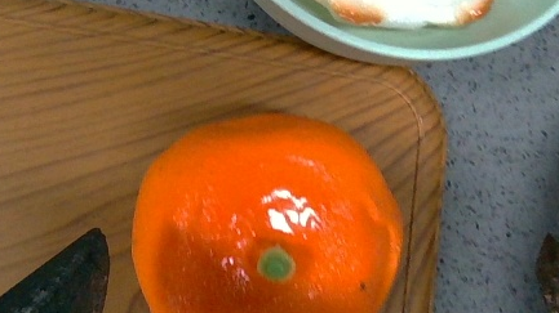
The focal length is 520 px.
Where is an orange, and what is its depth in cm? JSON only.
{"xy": [267, 229], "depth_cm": 12.0}
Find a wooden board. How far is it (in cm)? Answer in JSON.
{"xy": [18, 111], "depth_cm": 17.3}
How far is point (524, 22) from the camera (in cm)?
15.5
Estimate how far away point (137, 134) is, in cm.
17.7
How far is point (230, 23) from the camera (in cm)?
20.3
